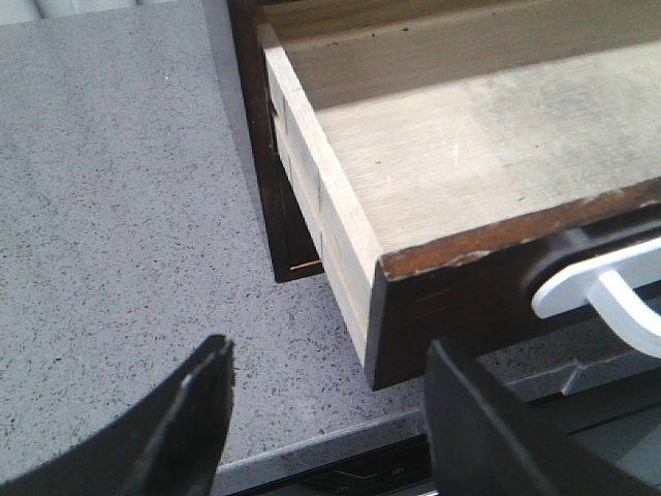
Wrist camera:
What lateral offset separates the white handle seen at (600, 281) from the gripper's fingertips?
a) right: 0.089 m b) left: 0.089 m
a)
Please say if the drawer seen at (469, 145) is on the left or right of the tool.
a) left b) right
b)
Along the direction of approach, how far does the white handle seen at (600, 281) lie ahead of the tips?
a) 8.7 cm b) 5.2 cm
b)
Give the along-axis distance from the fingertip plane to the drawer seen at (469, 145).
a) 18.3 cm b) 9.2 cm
a)
